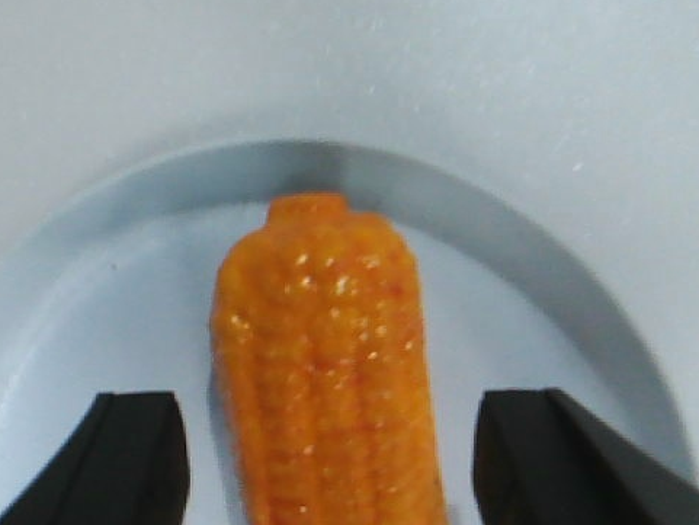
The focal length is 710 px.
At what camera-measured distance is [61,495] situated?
0.279 feet

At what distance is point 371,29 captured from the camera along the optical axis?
179 mm

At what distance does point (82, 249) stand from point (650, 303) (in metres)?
0.137

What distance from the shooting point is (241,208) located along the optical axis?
0.173m

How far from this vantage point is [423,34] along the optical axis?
17.9 cm

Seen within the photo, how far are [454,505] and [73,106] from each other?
136 millimetres

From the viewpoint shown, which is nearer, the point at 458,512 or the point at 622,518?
the point at 622,518

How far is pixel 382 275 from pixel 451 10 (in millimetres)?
80

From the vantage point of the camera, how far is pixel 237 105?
0.178 metres

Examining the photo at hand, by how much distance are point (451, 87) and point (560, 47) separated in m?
0.028

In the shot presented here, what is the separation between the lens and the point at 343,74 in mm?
178

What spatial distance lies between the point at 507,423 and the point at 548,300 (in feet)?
0.243

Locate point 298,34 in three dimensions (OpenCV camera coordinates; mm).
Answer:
(-13, -57, 179)

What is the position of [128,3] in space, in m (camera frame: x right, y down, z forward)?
(-0.056, -0.066, 0.179)

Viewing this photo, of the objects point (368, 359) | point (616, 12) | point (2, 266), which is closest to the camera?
point (368, 359)

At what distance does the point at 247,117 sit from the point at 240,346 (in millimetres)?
68

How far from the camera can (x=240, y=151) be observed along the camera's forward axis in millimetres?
160

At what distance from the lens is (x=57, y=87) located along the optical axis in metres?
0.179

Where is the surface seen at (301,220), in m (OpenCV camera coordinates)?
(-0.009, -0.008, 0.141)

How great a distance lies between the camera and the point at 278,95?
0.585ft

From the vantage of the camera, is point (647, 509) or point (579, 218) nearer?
point (647, 509)

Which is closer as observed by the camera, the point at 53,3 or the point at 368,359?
the point at 368,359

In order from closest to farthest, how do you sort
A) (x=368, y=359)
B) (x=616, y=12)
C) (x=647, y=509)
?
(x=647, y=509) → (x=368, y=359) → (x=616, y=12)
